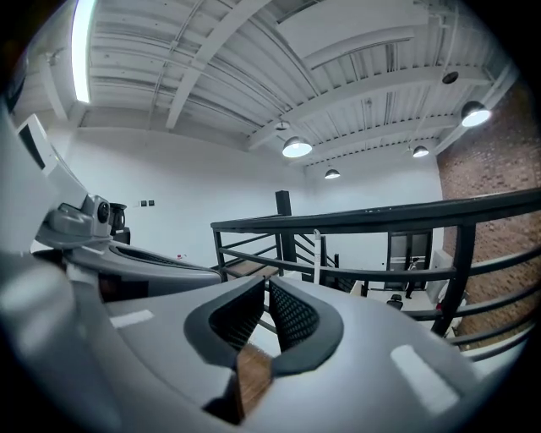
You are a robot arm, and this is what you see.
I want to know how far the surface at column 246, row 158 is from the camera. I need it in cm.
around 302.3 cm

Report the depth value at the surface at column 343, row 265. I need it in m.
around 4.937 m

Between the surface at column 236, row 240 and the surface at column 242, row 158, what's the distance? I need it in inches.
around 76.4 in

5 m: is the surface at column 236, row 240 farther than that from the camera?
no

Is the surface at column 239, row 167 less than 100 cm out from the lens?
no

